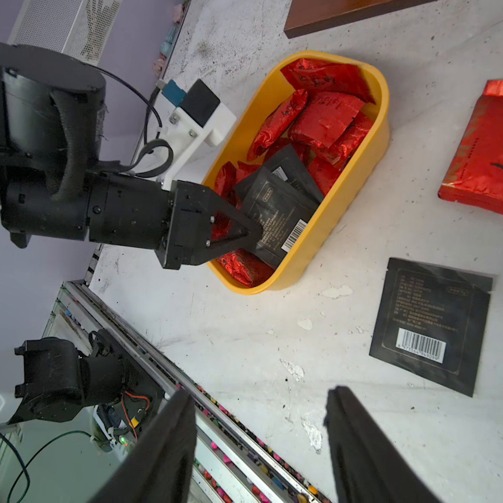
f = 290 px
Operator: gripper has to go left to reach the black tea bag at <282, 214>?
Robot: No
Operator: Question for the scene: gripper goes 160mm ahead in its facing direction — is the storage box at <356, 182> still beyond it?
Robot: Yes
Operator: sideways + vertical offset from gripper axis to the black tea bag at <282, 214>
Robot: Right by 24mm, then down by 29mm
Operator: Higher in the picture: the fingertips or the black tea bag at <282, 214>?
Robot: The black tea bag at <282, 214>
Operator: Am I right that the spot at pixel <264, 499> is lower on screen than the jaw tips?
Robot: Yes
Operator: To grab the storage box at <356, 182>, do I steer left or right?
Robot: Right
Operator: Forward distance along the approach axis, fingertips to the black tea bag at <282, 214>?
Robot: Roughly 225mm
